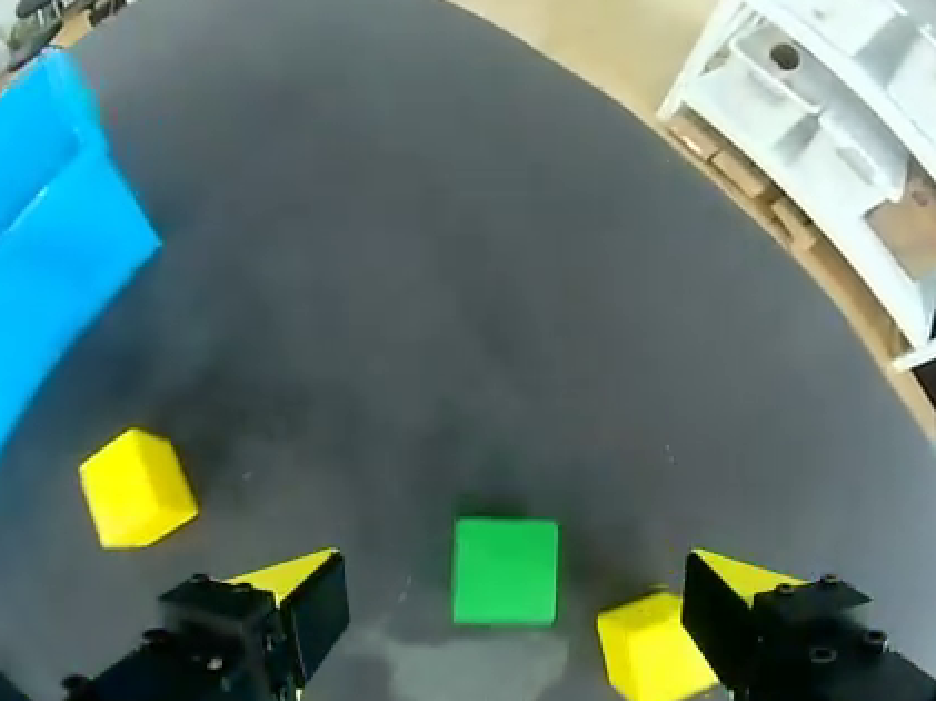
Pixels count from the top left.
To reach the yellow cube seen at <659, 650>, does the green cube seen at <503, 570> need to go left or right, judging by the image? right
From what you can see, is the green cube seen at <503, 570> narrow enough to fit between fingers opened to 10 millimetres? no
